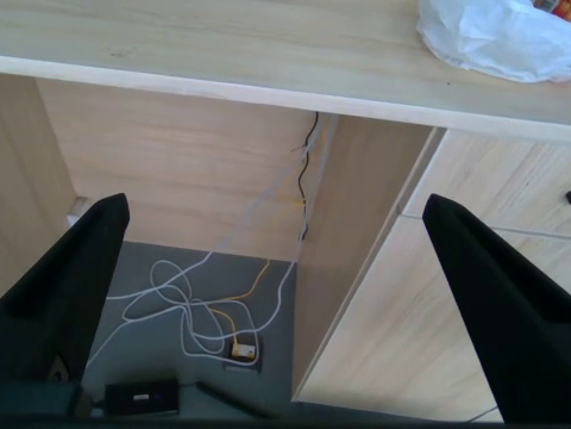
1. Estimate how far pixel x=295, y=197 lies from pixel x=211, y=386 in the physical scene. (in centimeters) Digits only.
57.7
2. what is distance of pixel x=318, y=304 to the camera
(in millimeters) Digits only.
896
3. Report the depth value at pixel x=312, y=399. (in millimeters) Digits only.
1028
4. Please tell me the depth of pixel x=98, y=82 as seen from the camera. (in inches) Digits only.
14.4
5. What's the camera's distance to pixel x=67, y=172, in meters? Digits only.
1.088
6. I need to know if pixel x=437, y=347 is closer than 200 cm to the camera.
Yes
